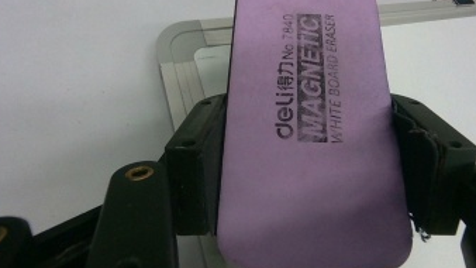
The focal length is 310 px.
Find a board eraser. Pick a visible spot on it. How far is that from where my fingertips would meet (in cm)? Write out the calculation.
Where the fingertips would meet: at (305, 124), depth ≈ 11.2 cm
Board eraser: at (313, 212), depth ≈ 7.7 cm
Ahead = object depth - fingertip depth = 7.7 - 11.2 = -3.5 cm
Right of the fingertips ≈ -0.1 cm
Down from the fingertips ≈ 2.0 cm
Straight-line distance = √(ahead² + right² + down²) = √((-3.5)² + (-0.1)² + 2.0²) = 4.0 cm
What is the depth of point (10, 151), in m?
0.125
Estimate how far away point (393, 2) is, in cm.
23.1
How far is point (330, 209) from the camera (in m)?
0.077
